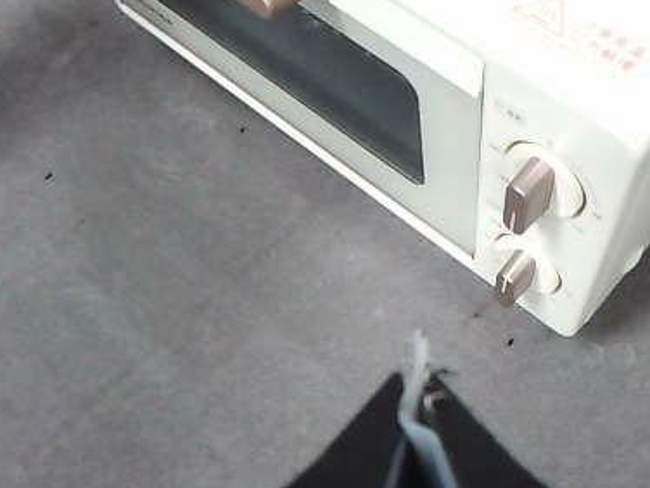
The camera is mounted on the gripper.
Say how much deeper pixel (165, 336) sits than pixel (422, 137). 3.9 inches
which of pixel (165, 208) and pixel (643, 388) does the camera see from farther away pixel (165, 208)
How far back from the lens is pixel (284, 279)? 17.9 inches
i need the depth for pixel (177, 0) 18.3 inches
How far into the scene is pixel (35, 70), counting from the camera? 21.6 inches
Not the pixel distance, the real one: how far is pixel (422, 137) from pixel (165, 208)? 7.8 inches
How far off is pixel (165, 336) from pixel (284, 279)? 2.8 inches
